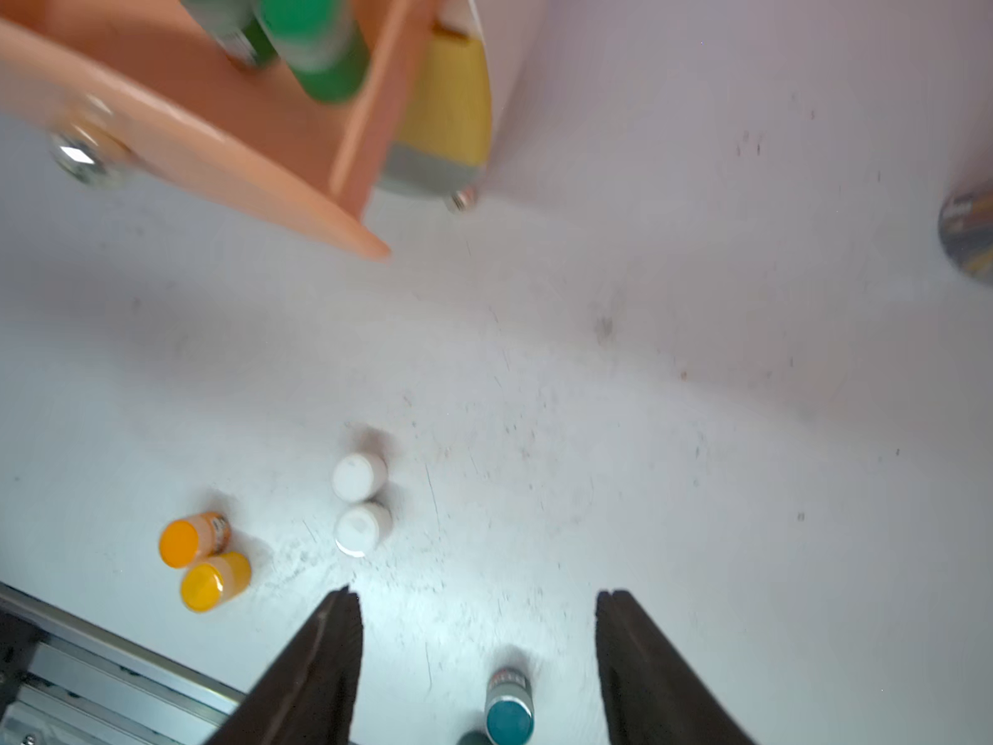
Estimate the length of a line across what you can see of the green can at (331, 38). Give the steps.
True span ~ 3.2 cm
Edges: (283, 59), (358, 28)
Span in pixels = sqrt((358 - 283)**2 + (59 - 28)**2) = 81 px
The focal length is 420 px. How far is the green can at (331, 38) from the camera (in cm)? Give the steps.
Distance = focal length * true span / span in pixels = 420 * 3.2 / 81 = 16.6 cm
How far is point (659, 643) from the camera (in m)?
0.08
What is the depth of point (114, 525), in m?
0.35
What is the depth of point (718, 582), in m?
0.32
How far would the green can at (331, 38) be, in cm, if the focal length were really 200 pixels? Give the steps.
Distance = focal length * true span / span in pixels = 200 * 3.2 / 81 = 7.9 cm
